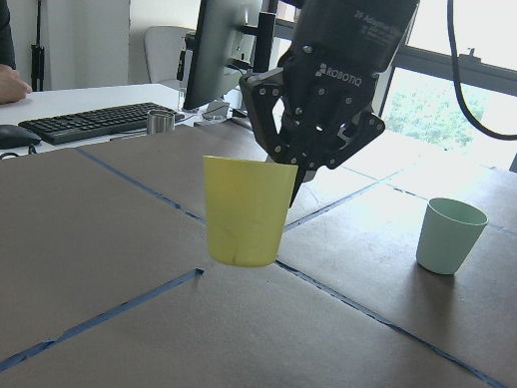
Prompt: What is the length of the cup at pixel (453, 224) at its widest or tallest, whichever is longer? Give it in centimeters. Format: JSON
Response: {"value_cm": 10.0}

